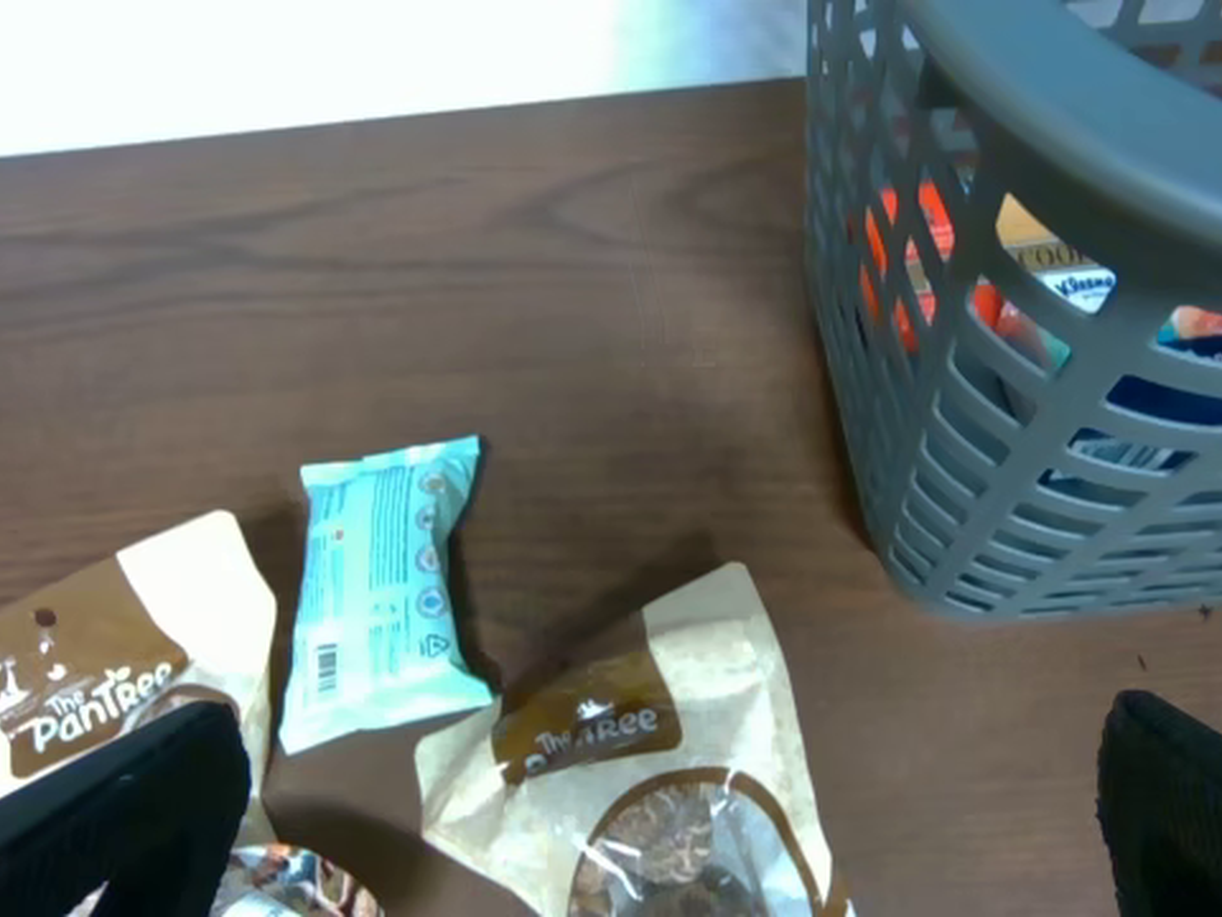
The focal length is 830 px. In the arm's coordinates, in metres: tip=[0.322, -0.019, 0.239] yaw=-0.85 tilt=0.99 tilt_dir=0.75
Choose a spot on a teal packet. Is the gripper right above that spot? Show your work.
Teal packet: pixel (383, 676)
Spot straight below the gripper: (660, 878)
Error right in the picture ~ -0.109 m
Error up in the picture ~ 0.072 m
Picture right, in the arm's axes = (cos(yaw), sin(yaw)) = (cos(-0.85), sin(-0.85)) = (0.660, -0.751)
Picture up, in the arm's axes = (-sin(yaw), cos(yaw)) = (0.751, 0.660)
Move = error right * picture right + error up * picture up = -0.109 * (0.660, -0.751) + 0.072 * (0.751, 0.660) = (-0.018, 0.129) m
Goal = tip + move = (0.322, -0.019) + (-0.018, 0.129) = (0.304, 0.110) m
Length of the move = sqrt((-0.018)**2 + 0.129**2) = 0.130 m
Lined up (within 0.02 m)? 0.130 >= 0.02, so no
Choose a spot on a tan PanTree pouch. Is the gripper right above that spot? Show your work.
Tan PanTree pouch: pixel (619, 798)
Spot straight below the gripper: (660, 878)
Error right in the picture ~ -0.013 m
Error up in the picture ~ 0.025 m
Picture right, in the arm's axes = (cos(yaw), sin(yaw)) = (cos(-0.85), sin(-0.85)) = (0.660, -0.751)
Picture up, in the arm's axes = (-sin(yaw), cos(yaw)) = (0.751, 0.660)
Move = error right * picture right + error up * picture up = -0.013 * (0.660, -0.751) + 0.025 * (0.751, 0.660) = (0.010, 0.026) m
Goal = tip + move = (0.322, -0.019) + (0.010, 0.026) = (0.332, 0.007) m
Length of the move = sqrt(0.010**2 + 0.026**2) = 0.028 m
Lined up (within 0.02 m)? 0.028 >= 0.02, so no
